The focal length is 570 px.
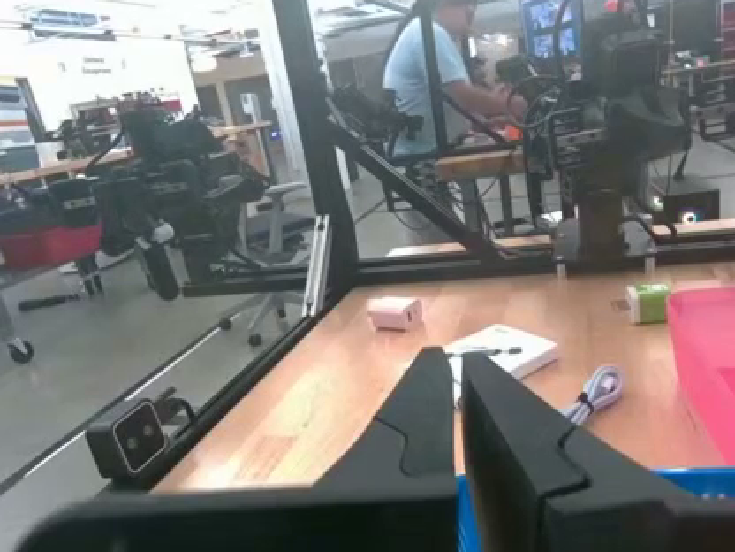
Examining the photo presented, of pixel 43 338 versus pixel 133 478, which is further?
pixel 43 338

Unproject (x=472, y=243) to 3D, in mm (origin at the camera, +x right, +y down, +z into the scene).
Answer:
(144, -45, 771)

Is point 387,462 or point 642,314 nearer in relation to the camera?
point 387,462

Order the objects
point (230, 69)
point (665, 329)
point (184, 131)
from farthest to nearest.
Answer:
point (230, 69), point (184, 131), point (665, 329)

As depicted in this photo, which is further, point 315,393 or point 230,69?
point 230,69

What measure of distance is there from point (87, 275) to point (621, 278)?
4245mm

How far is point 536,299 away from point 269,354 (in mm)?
311

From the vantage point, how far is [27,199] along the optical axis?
11.318 feet

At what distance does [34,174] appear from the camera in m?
3.432

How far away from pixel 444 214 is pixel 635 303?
11.70 inches

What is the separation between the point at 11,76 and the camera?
155.36 inches

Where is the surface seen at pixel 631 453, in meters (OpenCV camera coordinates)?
(0.179, 0.120, 0.369)

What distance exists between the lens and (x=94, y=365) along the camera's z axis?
2.982 meters

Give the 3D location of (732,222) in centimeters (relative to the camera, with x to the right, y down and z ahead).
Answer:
(52.6, -7.8, 77.6)

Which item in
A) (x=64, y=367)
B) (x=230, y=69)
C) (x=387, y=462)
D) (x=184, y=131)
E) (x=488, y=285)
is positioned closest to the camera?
(x=387, y=462)

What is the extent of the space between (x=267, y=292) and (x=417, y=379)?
0.847 metres

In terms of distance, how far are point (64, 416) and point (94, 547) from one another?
2791 millimetres

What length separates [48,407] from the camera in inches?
102.11

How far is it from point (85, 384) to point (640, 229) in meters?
2.667

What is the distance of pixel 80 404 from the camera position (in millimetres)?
2564

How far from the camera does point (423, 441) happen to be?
67mm

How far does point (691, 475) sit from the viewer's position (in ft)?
0.842

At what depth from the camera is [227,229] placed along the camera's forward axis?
948 millimetres
